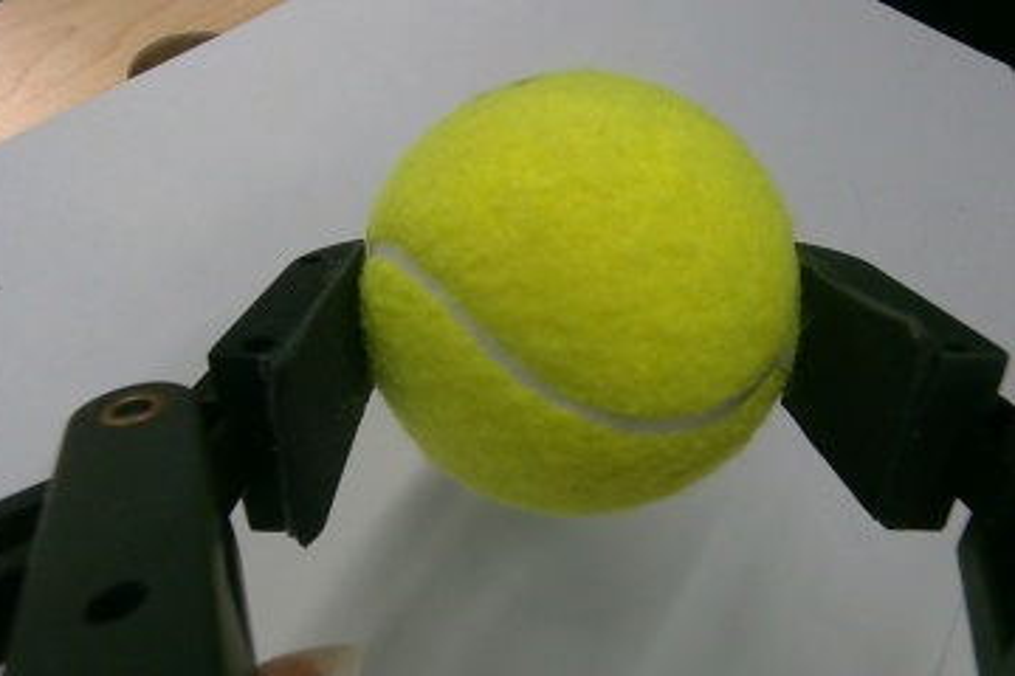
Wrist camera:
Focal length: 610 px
### Quick one: depth of the tennis ball (cm)? Digits only.
7.8

### Tell me how wide the tennis ball is. [cm] Digits only.
6.6

